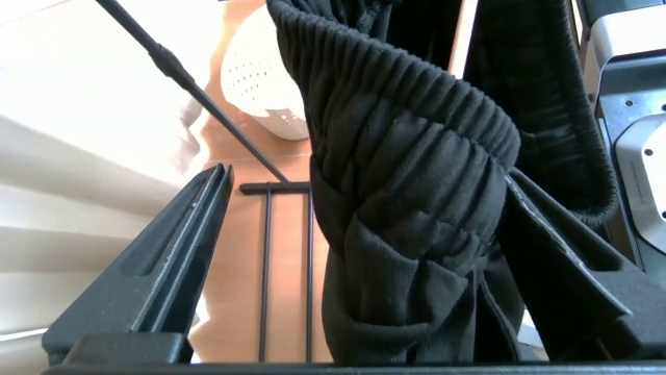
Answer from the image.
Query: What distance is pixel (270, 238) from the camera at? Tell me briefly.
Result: The camera is 1303 mm from pixel (270, 238).
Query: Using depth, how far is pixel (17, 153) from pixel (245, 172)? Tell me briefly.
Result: Somewhere around 748 mm.
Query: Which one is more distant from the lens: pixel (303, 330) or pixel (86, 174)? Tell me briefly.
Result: Pixel (303, 330) is deeper.
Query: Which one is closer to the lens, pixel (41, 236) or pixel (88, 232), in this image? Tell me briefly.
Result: Pixel (41, 236) is the nearer one.
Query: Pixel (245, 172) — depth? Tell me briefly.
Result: 1393 mm from the camera.
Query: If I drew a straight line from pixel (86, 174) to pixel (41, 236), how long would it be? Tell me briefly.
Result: 199 mm or so.
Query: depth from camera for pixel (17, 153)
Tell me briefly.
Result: Roughly 714 mm from the viewpoint.
